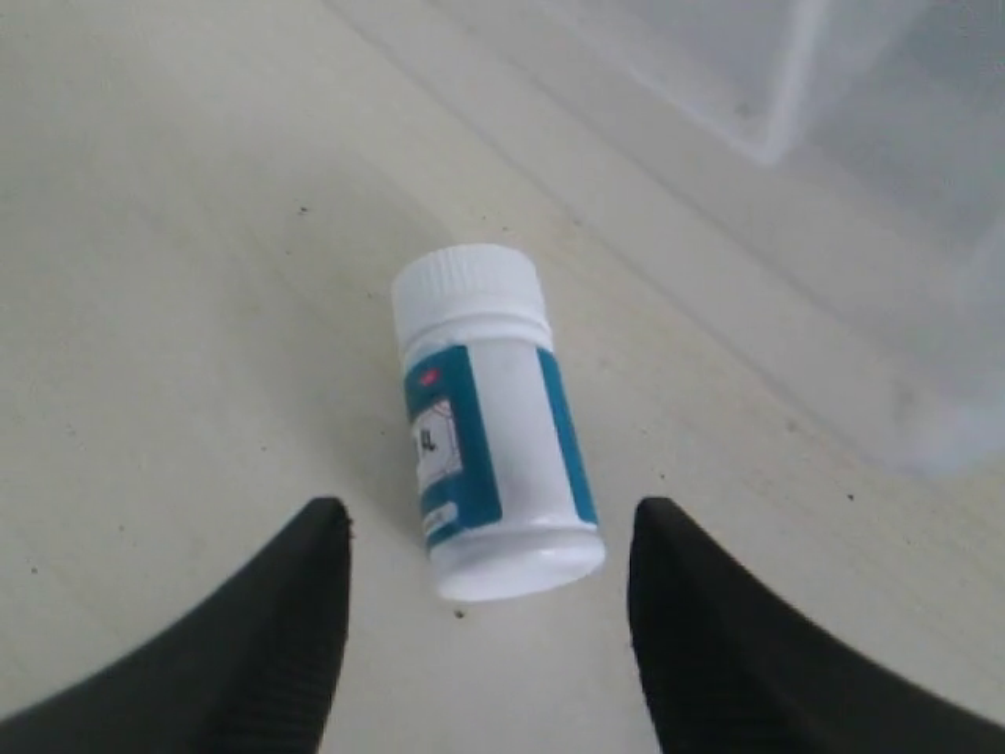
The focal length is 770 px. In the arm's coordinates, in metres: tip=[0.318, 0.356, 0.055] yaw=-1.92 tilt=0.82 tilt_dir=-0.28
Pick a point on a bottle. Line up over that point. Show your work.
Bottle: pixel (504, 490)
Where the gripper would land: (506, 586)
Gap right in the picture: about 0.000 m
Gap up in the picture: about 0.016 m
Picture right, in the arm's axes = (cos(yaw), sin(yaw)) = (cos(-1.92), sin(-1.92)) = (-0.342, -0.940)
Picture up, in the arm's axes = (-sin(yaw), cos(yaw)) = (0.940, -0.342)
Move = gap right * picture right + gap up * picture up = 0.000 * (-0.342, -0.940) + 0.016 * (0.940, -0.342) = (0.015, -0.005) m
Target = tip + move = (0.318, 0.356) + (0.015, -0.005) = (0.333, 0.351) m
Length of the move = sqrt(0.015^2 + (-0.005)^2) = 0.016 m
Lined up to begin with (within 0.02 m)? 0.016 < 0.02, so yes
